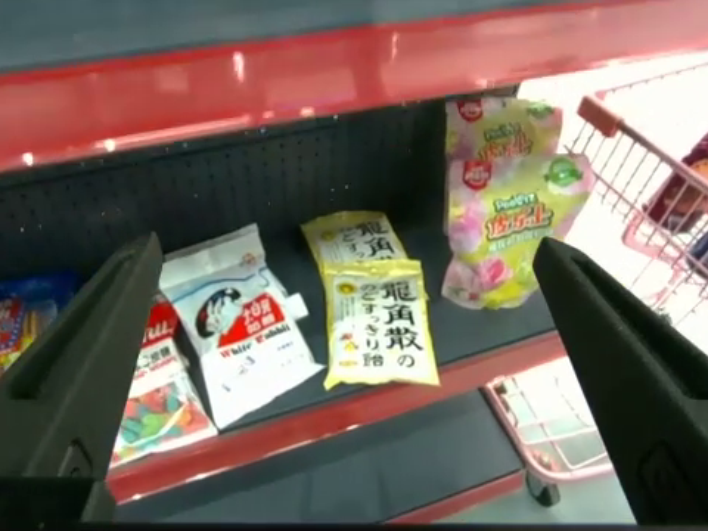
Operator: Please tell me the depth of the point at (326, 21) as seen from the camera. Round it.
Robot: 25cm
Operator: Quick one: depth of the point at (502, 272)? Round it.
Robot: 62cm
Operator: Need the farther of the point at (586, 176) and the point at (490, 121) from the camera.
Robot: the point at (490, 121)
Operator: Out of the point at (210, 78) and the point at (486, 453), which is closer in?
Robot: the point at (210, 78)
